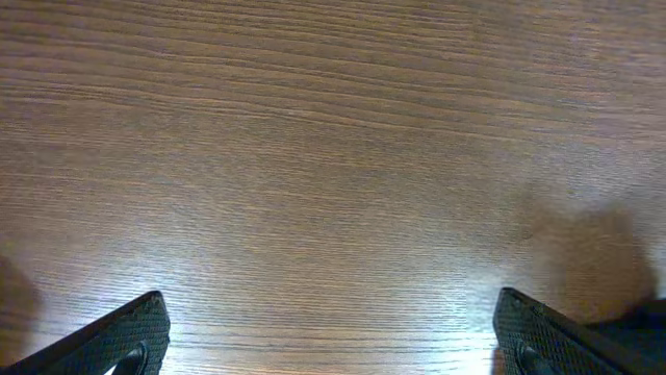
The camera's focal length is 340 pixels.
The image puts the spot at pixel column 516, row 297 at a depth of 3.4 in.
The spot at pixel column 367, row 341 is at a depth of 9.3 in.
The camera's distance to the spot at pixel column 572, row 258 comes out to 8.7 in.
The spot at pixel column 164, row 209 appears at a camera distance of 8.3 in.
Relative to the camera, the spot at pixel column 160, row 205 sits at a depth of 8.3 in.
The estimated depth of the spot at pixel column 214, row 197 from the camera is 8.2 in.
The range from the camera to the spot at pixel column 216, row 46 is 7.4 in.
